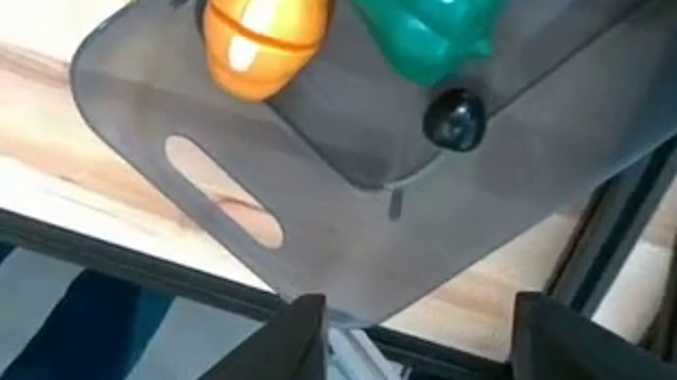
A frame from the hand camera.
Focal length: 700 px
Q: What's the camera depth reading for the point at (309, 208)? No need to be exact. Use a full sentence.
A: In this image, the depth of the point at (309, 208) is roughly 34 cm.
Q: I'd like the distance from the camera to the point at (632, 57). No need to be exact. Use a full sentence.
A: Looking through the camera, the point at (632, 57) is about 27 cm away.
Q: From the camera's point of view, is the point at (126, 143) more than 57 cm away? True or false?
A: False.
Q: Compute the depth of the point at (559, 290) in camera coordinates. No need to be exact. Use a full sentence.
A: Seen from the camera, the point at (559, 290) lies at a depth of 32 cm.
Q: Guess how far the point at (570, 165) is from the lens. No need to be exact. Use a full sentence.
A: In this image, the depth of the point at (570, 165) is roughly 30 cm.
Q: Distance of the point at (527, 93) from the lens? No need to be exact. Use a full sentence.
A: Relative to the camera, the point at (527, 93) sits at a depth of 29 cm.
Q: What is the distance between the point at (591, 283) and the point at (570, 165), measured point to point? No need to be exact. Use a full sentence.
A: The direct distance between the point at (591, 283) and the point at (570, 165) works out to 5 cm.
